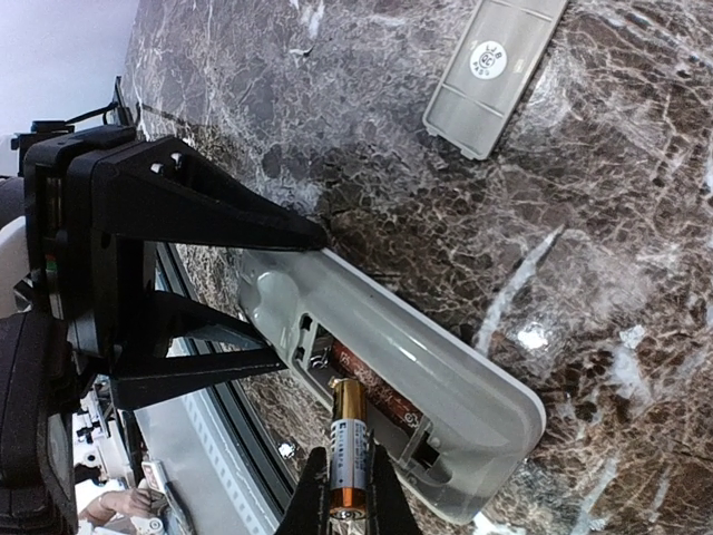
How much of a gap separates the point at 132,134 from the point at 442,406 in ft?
0.487

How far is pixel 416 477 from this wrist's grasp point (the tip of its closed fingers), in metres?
0.021

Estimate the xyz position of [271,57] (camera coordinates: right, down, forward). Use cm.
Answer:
(-3.6, -10.1, 16.1)

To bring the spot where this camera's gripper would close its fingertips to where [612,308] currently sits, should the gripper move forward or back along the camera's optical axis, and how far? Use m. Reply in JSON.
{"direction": "back", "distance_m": 0.021}

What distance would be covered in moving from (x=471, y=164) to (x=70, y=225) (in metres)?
0.115

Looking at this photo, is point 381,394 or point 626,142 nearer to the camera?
point 626,142

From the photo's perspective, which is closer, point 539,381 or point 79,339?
point 539,381

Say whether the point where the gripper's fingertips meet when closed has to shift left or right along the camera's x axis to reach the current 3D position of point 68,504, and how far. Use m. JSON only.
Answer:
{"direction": "left", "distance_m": 0.069}

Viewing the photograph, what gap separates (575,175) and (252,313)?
0.399ft

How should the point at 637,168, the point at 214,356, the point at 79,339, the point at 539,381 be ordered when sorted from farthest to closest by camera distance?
1. the point at 214,356
2. the point at 79,339
3. the point at 539,381
4. the point at 637,168

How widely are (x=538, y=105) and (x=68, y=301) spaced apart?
14.8cm

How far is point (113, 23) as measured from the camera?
428 mm

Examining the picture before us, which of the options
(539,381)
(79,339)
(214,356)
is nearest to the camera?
(539,381)

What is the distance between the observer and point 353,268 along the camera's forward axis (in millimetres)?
123

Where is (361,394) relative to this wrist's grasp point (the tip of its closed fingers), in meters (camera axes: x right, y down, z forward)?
(0.004, -0.015, 0.014)

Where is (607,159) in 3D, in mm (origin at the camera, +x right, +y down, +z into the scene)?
(59, -24, 69)

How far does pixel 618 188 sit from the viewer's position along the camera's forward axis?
0.069m

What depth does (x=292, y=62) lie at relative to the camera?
14.9cm

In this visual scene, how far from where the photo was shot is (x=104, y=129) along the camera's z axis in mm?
121

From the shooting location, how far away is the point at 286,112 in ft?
0.507

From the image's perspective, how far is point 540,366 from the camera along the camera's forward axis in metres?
0.087

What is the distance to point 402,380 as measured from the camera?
96 millimetres

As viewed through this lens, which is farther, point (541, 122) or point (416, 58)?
point (416, 58)

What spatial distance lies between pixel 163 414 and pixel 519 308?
0.439m

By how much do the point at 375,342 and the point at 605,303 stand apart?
0.061 metres

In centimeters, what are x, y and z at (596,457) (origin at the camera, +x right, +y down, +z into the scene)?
(6.4, 4.8, 7.5)

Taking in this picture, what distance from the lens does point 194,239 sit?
10.8cm
